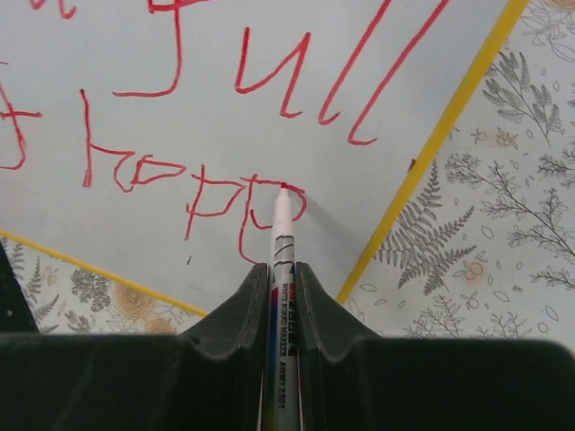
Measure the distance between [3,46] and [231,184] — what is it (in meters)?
0.131

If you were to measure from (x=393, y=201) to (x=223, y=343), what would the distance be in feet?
0.423

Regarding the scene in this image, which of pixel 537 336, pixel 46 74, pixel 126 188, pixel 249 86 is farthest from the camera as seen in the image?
pixel 537 336

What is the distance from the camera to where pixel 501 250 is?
0.844 feet

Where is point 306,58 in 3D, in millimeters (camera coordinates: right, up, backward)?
(8, 64, -152)

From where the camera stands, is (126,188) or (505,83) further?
(505,83)

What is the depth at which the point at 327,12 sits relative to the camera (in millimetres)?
141

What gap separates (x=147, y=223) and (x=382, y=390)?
221mm

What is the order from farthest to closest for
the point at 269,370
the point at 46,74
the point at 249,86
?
the point at 46,74 → the point at 249,86 → the point at 269,370

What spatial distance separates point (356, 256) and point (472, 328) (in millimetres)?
118

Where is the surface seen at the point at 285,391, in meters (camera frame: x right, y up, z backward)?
(-0.001, -0.046, -0.097)

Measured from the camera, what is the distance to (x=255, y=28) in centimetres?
14.9

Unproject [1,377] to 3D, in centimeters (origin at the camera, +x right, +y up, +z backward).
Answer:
(-2.5, -1.4, -3.2)

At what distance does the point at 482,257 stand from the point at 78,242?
28.3cm

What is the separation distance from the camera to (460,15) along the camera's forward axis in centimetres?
13.0

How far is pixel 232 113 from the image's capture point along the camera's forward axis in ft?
0.569

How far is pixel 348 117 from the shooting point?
6.35 inches

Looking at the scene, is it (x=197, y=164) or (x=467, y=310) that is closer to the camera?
(x=197, y=164)

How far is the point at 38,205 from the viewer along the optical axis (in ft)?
0.808

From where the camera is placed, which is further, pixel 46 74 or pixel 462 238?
pixel 462 238

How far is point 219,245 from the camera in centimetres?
22.8

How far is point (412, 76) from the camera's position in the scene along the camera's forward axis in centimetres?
14.5

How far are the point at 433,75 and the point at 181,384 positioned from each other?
0.471 ft
